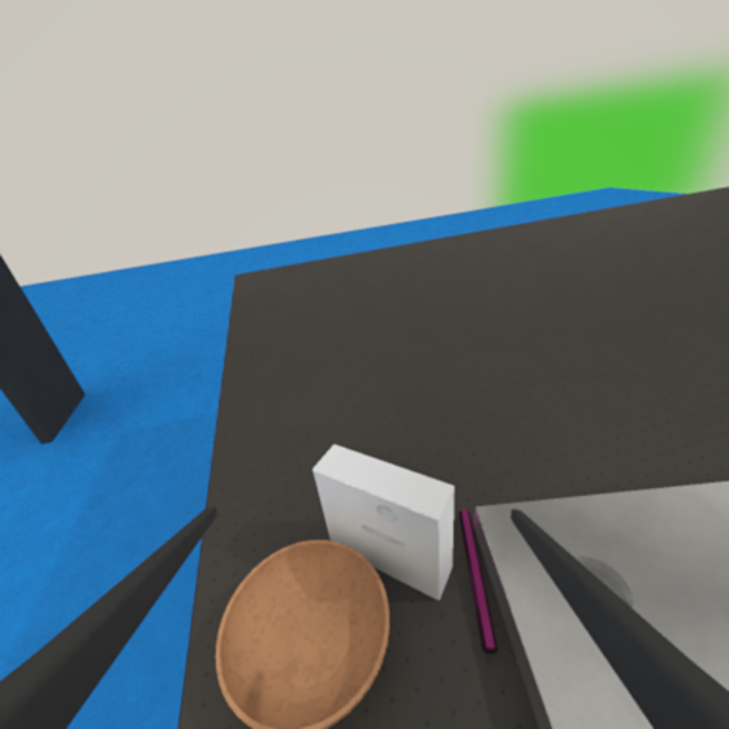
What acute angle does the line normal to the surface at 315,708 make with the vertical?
33°

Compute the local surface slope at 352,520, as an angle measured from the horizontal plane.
90°

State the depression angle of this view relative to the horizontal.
31°

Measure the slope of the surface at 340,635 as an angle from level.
0°

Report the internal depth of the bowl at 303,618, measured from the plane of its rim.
2 centimetres

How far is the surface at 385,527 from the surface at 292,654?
8 centimetres

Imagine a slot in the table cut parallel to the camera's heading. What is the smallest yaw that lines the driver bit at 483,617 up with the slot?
8°

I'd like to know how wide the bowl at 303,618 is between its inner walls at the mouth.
8 centimetres

